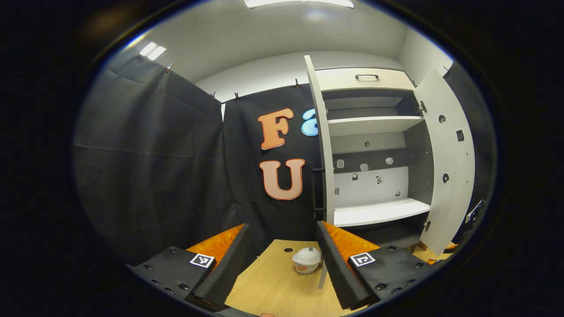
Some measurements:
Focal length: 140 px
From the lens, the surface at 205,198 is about seventy-seven centimetres away.
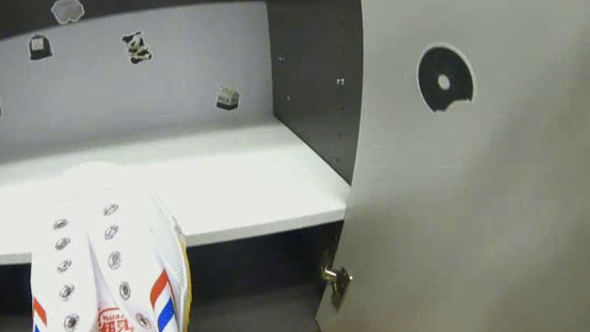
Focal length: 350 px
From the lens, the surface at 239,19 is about forty-eight centimetres away.
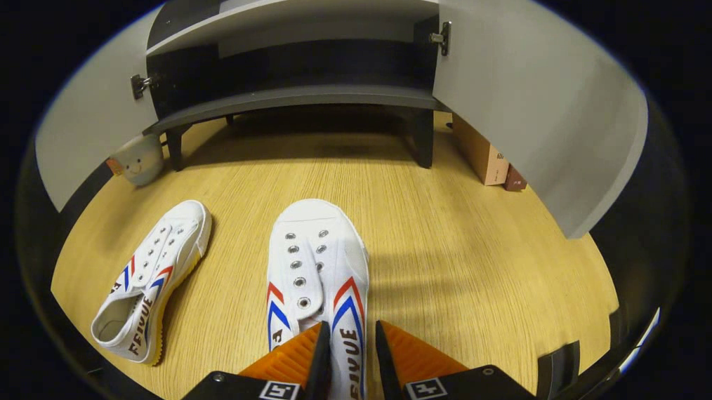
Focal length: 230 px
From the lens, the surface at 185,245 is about seventeen centimetres away.
